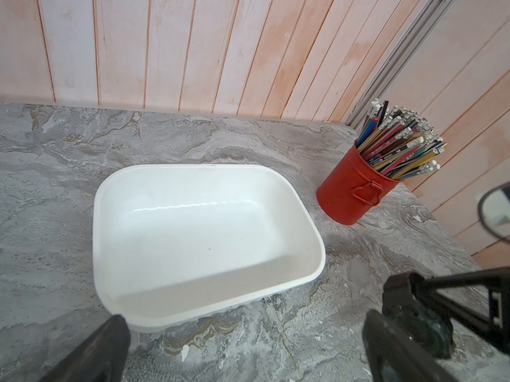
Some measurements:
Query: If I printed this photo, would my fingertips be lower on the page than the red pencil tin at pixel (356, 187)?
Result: Yes.
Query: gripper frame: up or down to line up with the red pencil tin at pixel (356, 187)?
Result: It's down.
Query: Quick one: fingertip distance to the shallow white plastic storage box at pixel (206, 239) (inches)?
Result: My estimate: 8.7in.
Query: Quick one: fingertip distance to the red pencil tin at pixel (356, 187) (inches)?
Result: My estimate: 13.1in.
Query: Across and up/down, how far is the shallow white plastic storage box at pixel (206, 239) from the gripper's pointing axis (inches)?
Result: Go 1.9in left and 4.3in down.
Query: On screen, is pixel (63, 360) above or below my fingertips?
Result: In the shot, pixel (63, 360) is below the fingertips.
